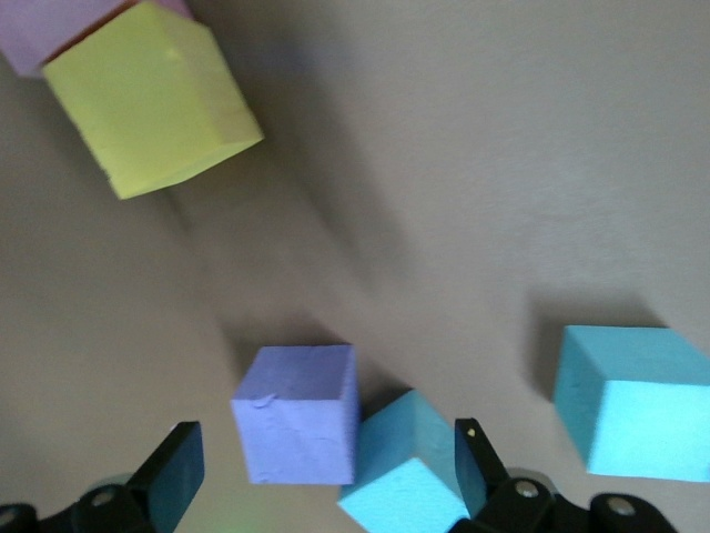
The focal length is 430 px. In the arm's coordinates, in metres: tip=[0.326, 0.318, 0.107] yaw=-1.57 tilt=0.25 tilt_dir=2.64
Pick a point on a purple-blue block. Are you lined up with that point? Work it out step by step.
Purple-blue block: at (294, 402)
Where the gripper would land: (359, 307)
Gap right in the picture ≈ -0.029 m
Gap up in the picture ≈ -0.030 m
Picture right, in the arm's axes = (cos(yaw), sin(yaw)) = (cos(-1.57), sin(-1.57)) = (0.001, -1.000)
Picture up, in the arm's axes = (-sin(yaw), cos(yaw)) = (1.000, 0.001)
Move = gap right × picture right + gap up × picture up = -0.029 × (0.001, -1.000) + (-0.030) × (1.000, 0.001) = (-0.030, 0.029) m
New position = tip + move = (0.326, 0.318) + (-0.030, 0.029) = (0.296, 0.347) m
Distance to move = √((-0.030)² + 0.029²) = 0.042 m
Lined up (within 0.02 m)? 0.042 ≥ 0.02, so no
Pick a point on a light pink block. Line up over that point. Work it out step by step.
Light pink block: at (38, 28)
Where the gripper would land: (359, 307)
Gap right in the picture ≈ -0.126 m
Gap up in the picture ≈ 0.146 m
Picture right, in the arm's axes = (cos(yaw), sin(yaw)) = (cos(-1.57), sin(-1.57)) = (0.001, -1.000)
Picture up, in the arm's axes = (-sin(yaw), cos(yaw)) = (1.000, 0.001)
Move = gap right × picture right + gap up × picture up = -0.126 × (0.001, -1.000) + 0.146 × (1.000, 0.001) = (0.146, 0.126) m
New position = tip + move = (0.326, 0.318) + (0.146, 0.126) = (0.472, 0.444) m
Distance to move = √(0.146² + 0.126²) = 0.193 m
Already lined up (within 0.02 m)? 0.193 ≥ 0.02, so no
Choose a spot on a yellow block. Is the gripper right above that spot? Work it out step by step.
Yellow block: at (151, 97)
Where the gripper would land: (359, 307)
Gap right in the picture ≈ -0.082 m
Gap up in the picture ≈ 0.120 m
Picture right, in the arm's axes = (cos(yaw), sin(yaw)) = (cos(-1.57), sin(-1.57)) = (0.001, -1.000)
Picture up, in the arm's axes = (-sin(yaw), cos(yaw)) = (1.000, 0.001)
Move = gap right × picture right + gap up × picture up = -0.082 × (0.001, -1.000) + 0.120 × (1.000, 0.001) = (0.120, 0.082) m
New position = tip + move = (0.326, 0.318) + (0.120, 0.082) = (0.446, 0.400) m
Distance to move = √(0.120² + 0.082²) = 0.145 m
Lined up (within 0.02 m)? 0.145 ≥ 0.02, so no
